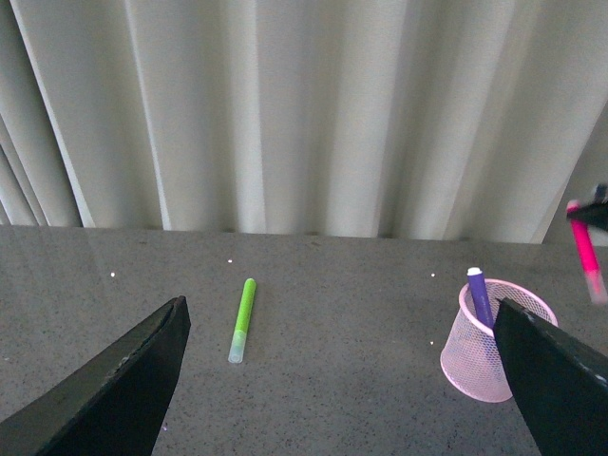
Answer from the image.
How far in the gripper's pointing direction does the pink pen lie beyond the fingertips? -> About 23.5 cm
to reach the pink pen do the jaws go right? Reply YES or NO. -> YES
